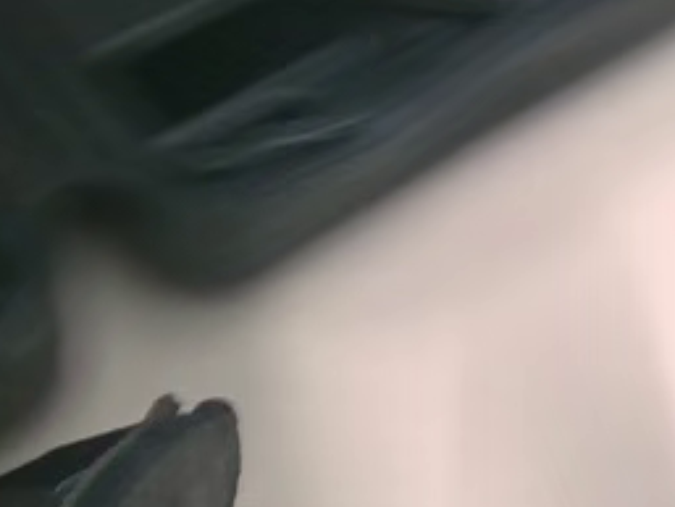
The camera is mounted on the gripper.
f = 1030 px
Q: What's the distance to the spot at pixel (161,116) from the camera position?
A: Looks like 15.7 cm.
Q: What's the depth to the spot at pixel (521,24)?
A: 16.4 cm.
Q: Find the depth of the spot at pixel (363,316).
A: About 15.4 cm.
Q: Estimate the distance from the camera to the spot at pixel (319,77).
A: It's about 16.0 cm away.
Q: The spot at pixel (468,313) — depth?
A: It's about 15.4 cm away.
